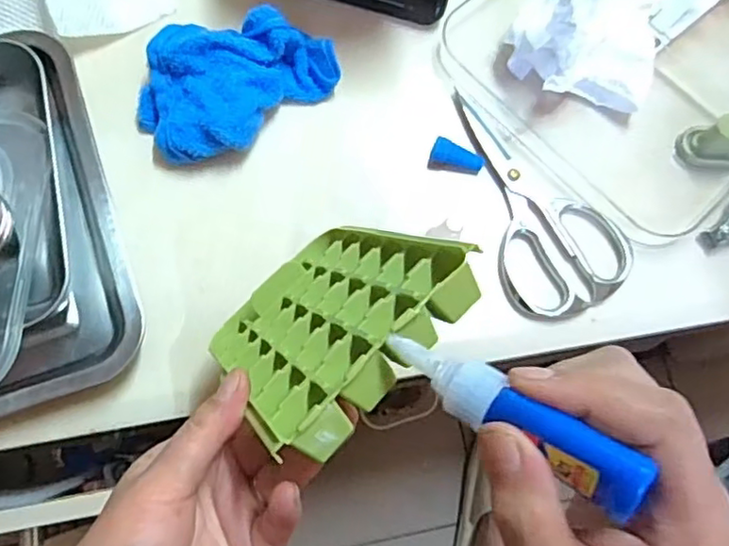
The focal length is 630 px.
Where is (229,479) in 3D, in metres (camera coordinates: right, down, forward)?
(-0.063, 0.096, 0.293)

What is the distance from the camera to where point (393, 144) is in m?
0.476

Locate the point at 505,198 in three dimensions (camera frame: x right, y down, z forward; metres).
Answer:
(0.103, -0.054, 0.461)

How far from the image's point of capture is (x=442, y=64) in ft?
1.603

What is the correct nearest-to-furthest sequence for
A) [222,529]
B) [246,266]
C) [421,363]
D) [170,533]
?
1. [421,363]
2. [170,533]
3. [222,529]
4. [246,266]

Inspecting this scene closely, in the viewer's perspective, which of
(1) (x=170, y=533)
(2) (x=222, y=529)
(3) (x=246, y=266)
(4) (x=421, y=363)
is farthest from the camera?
(3) (x=246, y=266)

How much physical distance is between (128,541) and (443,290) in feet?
0.520

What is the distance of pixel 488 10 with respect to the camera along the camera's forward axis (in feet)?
1.635

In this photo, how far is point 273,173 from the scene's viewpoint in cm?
45.7

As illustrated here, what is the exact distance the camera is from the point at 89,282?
1.391ft

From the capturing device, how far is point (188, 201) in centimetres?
44.5

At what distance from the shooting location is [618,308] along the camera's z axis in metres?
0.442

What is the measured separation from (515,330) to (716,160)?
0.667 ft

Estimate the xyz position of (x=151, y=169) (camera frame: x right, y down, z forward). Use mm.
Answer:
(-155, -75, 453)

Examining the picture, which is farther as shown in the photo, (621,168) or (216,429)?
(621,168)

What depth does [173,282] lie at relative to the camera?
429 millimetres

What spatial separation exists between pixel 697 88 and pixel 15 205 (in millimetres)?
498

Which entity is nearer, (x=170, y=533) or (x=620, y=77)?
(x=170, y=533)

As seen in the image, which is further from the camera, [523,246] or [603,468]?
[523,246]

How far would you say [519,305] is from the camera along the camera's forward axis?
442mm

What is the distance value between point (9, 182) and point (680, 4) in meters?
0.513

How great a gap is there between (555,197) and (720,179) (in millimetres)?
127

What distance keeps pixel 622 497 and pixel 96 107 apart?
1.402 feet
